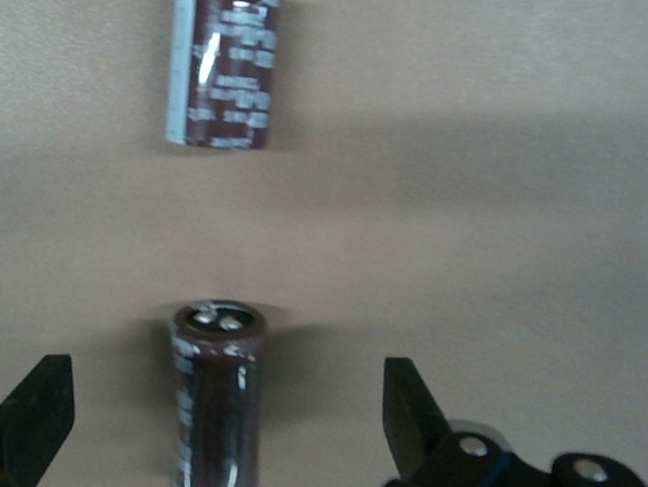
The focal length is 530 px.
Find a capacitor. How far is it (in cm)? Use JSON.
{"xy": [219, 336], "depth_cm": 15.6}
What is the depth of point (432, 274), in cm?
17.7
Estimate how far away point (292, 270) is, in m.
0.177
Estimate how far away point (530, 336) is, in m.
0.181
